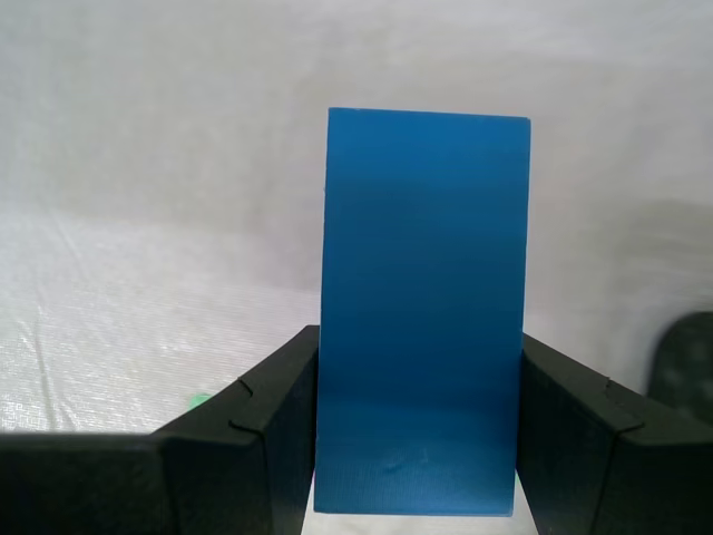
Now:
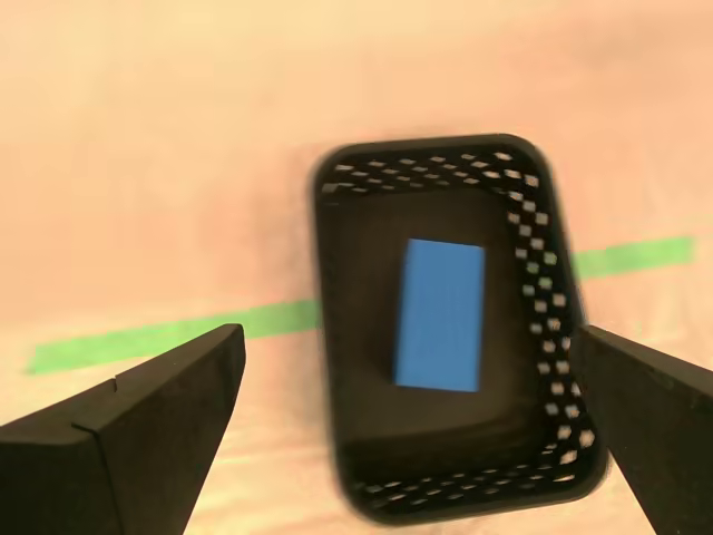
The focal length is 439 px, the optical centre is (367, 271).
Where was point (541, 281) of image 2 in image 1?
out of view
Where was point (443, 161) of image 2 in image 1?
out of view
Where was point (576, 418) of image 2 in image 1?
out of view
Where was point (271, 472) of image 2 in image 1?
out of view
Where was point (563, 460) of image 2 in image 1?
out of view
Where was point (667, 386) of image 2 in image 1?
on the gripper
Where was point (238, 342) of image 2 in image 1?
on the gripper
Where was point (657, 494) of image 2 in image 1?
on the gripper
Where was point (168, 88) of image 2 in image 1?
[481, 34]
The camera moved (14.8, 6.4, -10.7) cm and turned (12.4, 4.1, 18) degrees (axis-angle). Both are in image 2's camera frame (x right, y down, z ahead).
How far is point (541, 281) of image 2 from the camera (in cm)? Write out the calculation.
In image 1: out of view, so can't triangulate
Estimated depth ~ 25.8 cm
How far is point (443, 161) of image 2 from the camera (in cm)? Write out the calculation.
In image 1: out of view, so can't triangulate
Estimated depth ~ 26.4 cm
